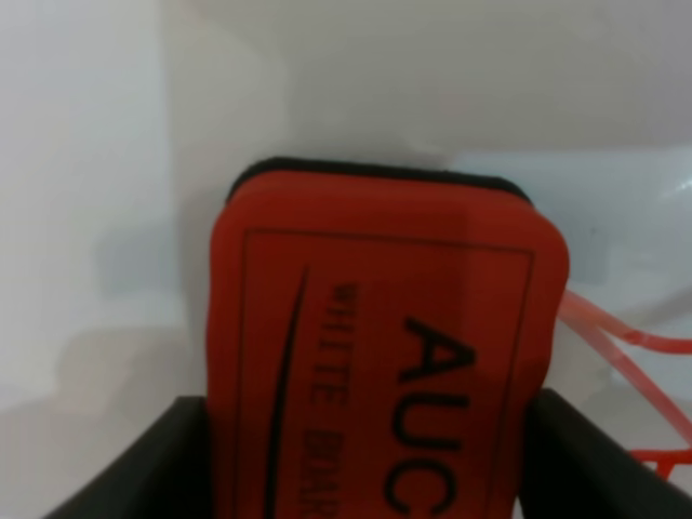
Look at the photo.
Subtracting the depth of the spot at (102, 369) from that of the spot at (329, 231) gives -0.022 m.
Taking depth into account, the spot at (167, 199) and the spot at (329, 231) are 0.030 m apart.
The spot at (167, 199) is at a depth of 0.110 m.
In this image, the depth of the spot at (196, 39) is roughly 0.102 m.
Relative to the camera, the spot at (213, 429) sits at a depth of 0.111 m.
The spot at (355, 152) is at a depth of 0.108 m.
